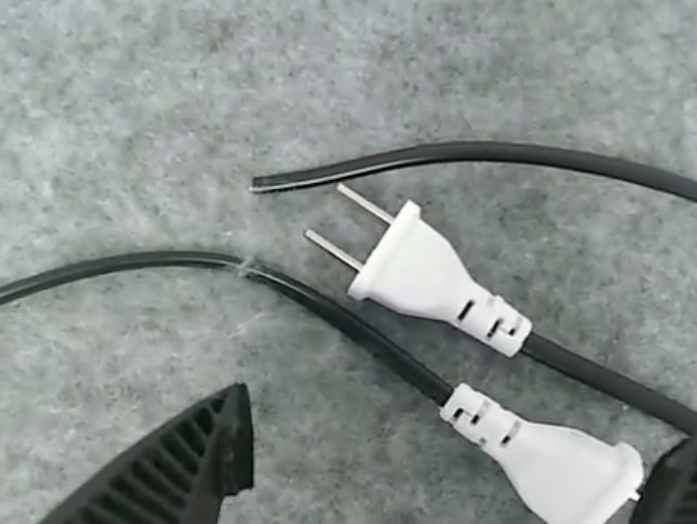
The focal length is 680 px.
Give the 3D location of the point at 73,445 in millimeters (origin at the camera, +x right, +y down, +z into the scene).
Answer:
(-60, 40, 146)

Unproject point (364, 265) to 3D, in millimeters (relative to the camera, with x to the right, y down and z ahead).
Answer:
(3, 1, 150)

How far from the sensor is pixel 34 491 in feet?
0.471

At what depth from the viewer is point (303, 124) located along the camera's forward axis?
0.167 metres

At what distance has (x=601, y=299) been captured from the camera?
16.5cm

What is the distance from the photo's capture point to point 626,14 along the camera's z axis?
0.181 meters

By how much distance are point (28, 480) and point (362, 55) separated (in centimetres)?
12.6

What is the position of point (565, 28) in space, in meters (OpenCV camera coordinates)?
(0.054, -0.058, 0.179)

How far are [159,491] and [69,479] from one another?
0.198ft

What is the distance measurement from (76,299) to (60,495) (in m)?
0.043

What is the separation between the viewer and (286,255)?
0.525ft

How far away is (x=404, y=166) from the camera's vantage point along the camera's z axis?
6.31 inches

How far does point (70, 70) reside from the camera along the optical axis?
164mm

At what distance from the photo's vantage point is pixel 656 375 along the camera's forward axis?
16.3cm

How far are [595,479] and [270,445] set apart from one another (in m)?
0.069

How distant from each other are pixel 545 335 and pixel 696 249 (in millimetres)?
43

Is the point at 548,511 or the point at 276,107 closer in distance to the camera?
the point at 548,511

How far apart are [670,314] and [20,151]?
0.516 ft

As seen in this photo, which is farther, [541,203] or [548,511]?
[541,203]

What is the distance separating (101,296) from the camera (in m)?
0.154
